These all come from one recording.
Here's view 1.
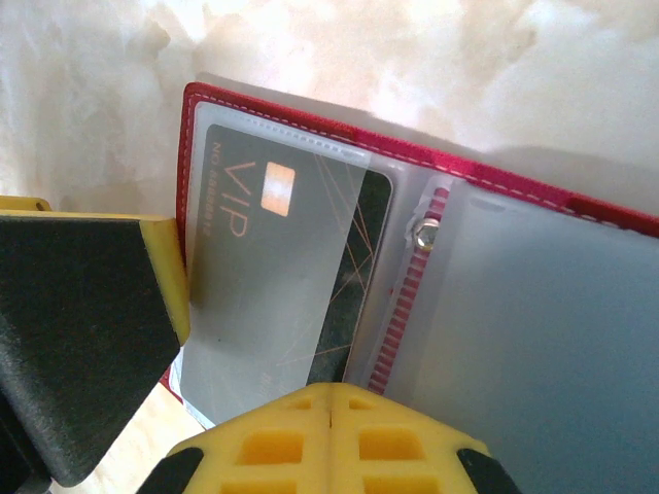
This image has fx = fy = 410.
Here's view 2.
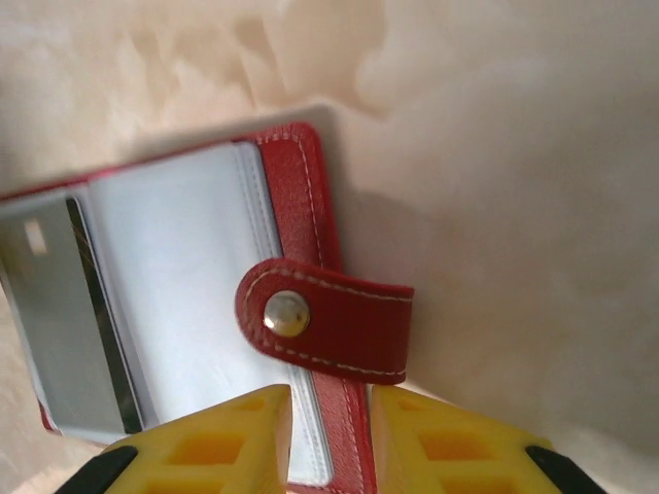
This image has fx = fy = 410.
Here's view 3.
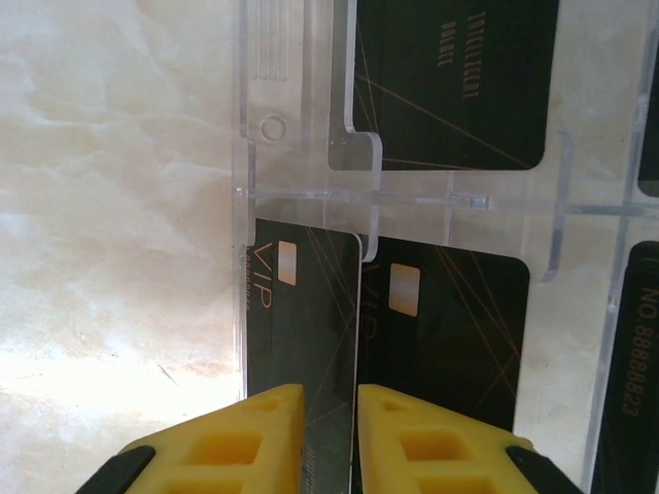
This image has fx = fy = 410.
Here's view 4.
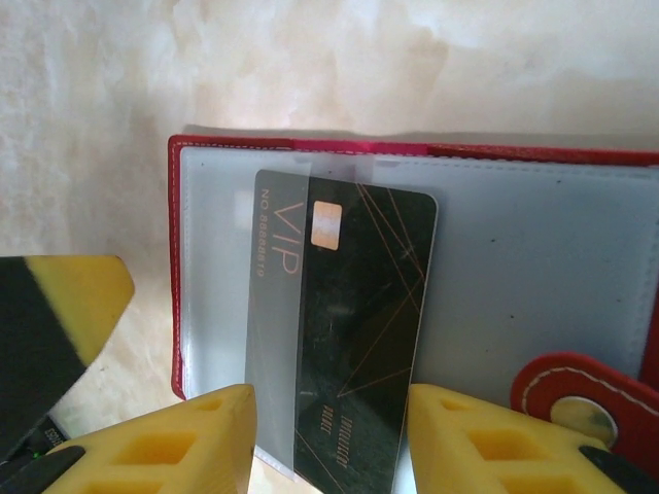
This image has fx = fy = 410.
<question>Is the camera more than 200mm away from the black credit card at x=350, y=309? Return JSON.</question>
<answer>{"result": false}</answer>
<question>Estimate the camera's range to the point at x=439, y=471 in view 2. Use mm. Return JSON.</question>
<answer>{"result_mm": 58}</answer>
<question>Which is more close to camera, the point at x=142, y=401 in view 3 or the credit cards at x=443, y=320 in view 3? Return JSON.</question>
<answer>{"result": "credit cards at x=443, y=320 in view 3"}</answer>
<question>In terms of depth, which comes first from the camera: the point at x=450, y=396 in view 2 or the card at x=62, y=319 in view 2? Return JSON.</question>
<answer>{"result": "point at x=450, y=396 in view 2"}</answer>
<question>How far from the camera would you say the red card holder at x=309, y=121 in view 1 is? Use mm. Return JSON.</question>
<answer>{"result_mm": 95}</answer>
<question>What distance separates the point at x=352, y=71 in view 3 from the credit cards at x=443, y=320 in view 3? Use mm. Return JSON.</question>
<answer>{"result_mm": 62}</answer>
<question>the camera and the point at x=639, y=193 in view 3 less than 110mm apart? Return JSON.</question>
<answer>{"result": true}</answer>
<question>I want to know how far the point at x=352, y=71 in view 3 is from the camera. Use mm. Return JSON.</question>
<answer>{"result_mm": 97}</answer>
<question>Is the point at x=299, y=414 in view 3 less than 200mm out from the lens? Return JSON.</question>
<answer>{"result": true}</answer>
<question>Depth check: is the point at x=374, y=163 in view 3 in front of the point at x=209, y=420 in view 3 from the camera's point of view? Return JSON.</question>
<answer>{"result": false}</answer>
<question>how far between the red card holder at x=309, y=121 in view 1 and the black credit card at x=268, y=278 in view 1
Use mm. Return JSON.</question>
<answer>{"result_mm": 41}</answer>
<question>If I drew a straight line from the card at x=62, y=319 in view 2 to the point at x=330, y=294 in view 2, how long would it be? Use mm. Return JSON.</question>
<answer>{"result_mm": 115}</answer>
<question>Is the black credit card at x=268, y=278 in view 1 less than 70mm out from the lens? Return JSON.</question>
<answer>{"result": false}</answer>
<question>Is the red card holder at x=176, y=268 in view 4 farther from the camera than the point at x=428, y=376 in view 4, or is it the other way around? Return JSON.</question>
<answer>{"result": "red card holder at x=176, y=268 in view 4"}</answer>
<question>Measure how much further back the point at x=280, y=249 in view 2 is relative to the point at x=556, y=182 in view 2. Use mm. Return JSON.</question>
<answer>{"result_mm": 23}</answer>
